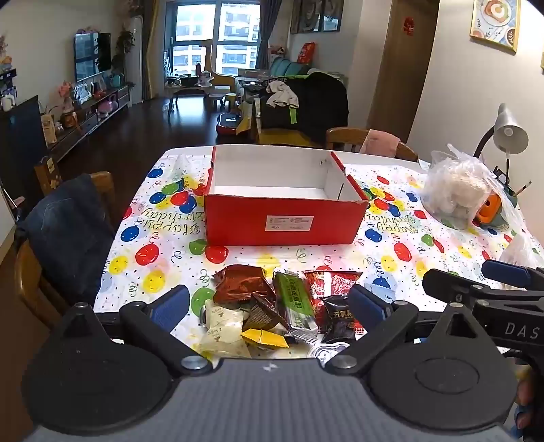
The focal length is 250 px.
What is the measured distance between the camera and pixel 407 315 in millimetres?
82

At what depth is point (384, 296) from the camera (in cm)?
38.5

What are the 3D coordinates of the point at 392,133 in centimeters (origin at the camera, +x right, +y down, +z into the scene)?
(137.0, -103.7, 246.5)

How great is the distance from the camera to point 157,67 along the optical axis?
3.83m

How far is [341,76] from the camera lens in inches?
81.22

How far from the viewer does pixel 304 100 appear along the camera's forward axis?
196.9 cm

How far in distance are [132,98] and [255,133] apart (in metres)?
3.24

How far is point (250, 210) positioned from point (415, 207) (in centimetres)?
50.0

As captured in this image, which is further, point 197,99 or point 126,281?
point 197,99

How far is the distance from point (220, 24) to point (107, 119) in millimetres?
2797

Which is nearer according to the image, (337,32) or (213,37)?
(337,32)

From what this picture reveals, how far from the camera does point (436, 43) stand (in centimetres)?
92.7

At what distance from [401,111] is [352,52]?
2.848 ft

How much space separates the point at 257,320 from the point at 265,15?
5170mm

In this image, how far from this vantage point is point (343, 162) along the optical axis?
31.03 inches

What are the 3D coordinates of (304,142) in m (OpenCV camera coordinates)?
(0.322, -0.775, 2.261)

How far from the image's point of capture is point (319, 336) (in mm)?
336

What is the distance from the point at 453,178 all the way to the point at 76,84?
12.774 ft

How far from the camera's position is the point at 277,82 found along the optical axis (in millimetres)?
2000

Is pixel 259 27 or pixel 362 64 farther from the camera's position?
pixel 259 27

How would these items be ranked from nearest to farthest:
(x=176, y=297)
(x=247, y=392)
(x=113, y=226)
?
(x=247, y=392) → (x=176, y=297) → (x=113, y=226)

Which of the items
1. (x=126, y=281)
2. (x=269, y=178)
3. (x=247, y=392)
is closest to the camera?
(x=247, y=392)

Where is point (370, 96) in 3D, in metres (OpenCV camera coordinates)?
(0.987, -1.277, 2.124)
